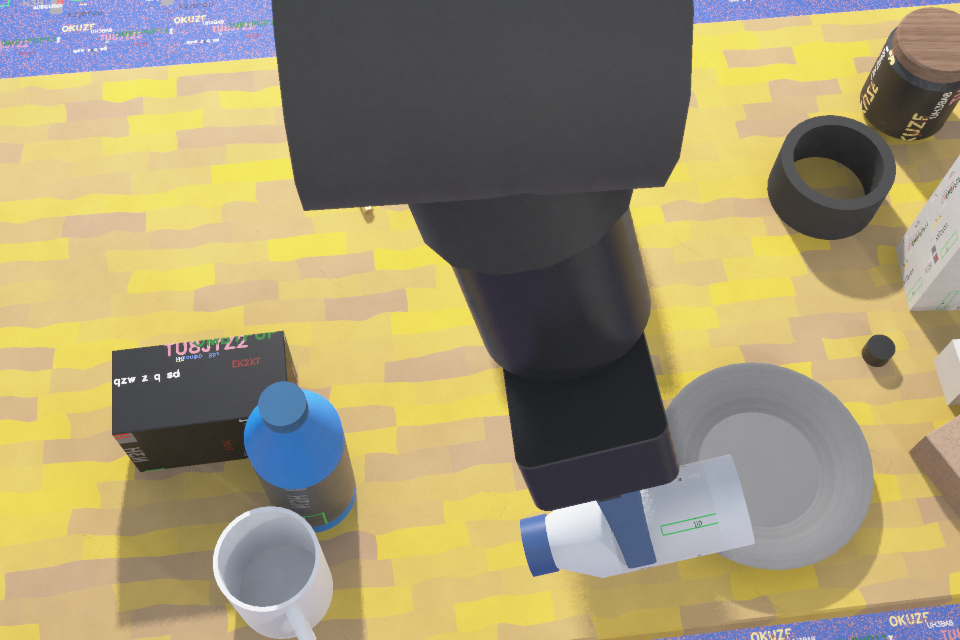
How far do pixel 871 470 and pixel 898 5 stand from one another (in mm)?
1408

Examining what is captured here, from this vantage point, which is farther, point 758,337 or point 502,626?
point 758,337

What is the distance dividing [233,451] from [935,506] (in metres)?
0.54

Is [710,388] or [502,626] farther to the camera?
[710,388]

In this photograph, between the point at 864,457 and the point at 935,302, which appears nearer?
the point at 864,457

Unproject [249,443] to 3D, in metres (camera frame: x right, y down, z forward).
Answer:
(-0.151, 0.081, 0.738)

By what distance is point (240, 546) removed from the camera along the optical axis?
0.79 m

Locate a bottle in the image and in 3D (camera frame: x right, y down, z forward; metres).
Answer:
[672,524], at (0.094, 0.100, 0.549)

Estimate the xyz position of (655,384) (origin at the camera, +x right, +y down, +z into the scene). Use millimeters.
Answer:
(66, 24, 425)

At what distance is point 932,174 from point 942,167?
0.042 feet

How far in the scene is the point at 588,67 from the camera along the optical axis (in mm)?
316

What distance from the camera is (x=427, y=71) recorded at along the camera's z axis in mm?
312

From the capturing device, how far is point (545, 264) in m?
0.38

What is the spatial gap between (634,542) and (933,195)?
0.49 m

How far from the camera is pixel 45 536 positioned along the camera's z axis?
2.748 feet

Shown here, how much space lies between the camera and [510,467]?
0.87 metres

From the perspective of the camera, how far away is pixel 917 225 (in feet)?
3.01

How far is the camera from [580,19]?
1.017 feet
